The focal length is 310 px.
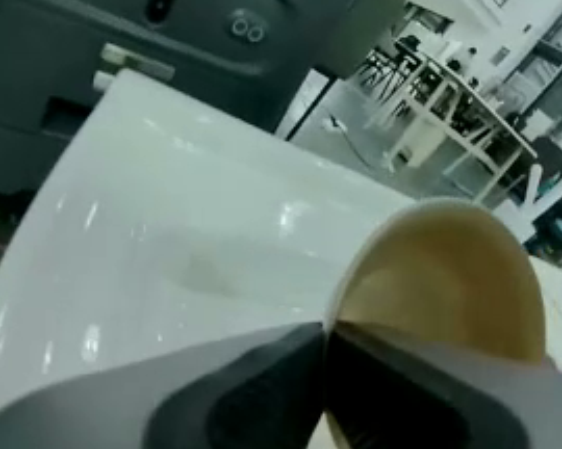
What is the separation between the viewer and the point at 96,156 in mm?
177

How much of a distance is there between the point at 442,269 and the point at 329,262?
13.3 cm

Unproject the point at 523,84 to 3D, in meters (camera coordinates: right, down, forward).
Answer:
(3.813, -2.130, 3.751)

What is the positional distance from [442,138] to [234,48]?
2.029 meters

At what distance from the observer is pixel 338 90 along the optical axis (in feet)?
8.107

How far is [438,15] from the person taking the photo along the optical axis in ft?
13.808

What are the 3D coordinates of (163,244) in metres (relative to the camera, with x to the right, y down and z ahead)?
(-0.070, 0.013, 0.186)

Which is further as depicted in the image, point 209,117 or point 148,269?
point 209,117

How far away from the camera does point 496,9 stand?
3.948 meters

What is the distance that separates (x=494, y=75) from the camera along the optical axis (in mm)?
3980

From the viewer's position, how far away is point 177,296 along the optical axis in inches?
7.02

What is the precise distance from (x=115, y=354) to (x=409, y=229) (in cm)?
14.1

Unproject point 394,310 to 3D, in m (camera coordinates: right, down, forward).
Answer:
(0.053, 0.042, 0.143)

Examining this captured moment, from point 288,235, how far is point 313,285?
4.4cm

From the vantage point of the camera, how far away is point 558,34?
127.37 inches

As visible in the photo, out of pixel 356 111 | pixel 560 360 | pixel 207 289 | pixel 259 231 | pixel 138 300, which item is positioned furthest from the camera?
pixel 356 111

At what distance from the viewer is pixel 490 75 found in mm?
4044

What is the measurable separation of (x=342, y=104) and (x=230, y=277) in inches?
90.65

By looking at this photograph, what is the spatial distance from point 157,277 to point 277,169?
14.7 centimetres

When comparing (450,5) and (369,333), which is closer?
(369,333)

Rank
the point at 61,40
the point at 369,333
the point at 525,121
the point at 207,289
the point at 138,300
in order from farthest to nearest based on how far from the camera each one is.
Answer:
the point at 525,121 > the point at 61,40 > the point at 207,289 > the point at 138,300 > the point at 369,333

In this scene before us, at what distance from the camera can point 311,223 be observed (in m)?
0.275

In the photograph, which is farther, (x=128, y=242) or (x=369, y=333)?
(x=128, y=242)
